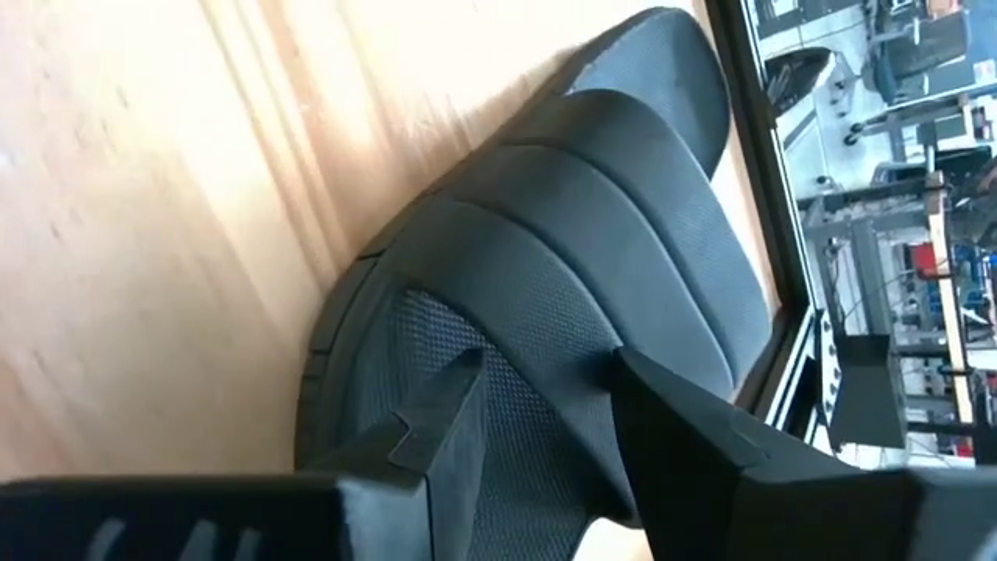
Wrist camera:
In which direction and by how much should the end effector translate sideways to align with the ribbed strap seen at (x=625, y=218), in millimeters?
right 18
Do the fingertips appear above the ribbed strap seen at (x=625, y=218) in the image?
no
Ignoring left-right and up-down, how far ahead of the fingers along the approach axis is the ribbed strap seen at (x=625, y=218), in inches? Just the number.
1.0
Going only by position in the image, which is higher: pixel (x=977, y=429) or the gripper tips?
the gripper tips
